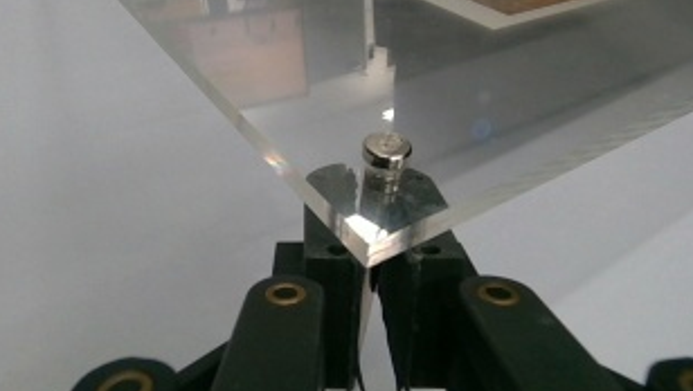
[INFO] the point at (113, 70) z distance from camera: 17.3 centimetres
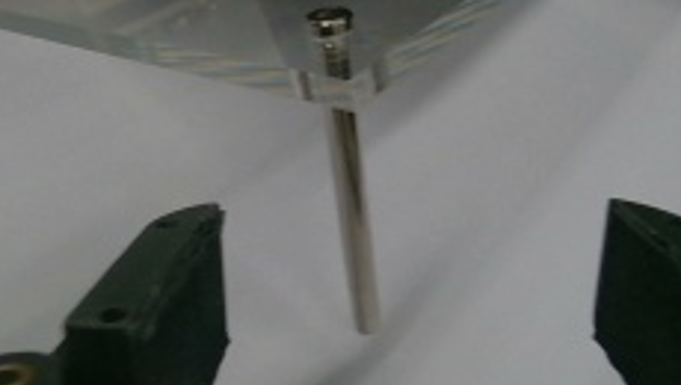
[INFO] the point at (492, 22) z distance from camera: 26.9 centimetres
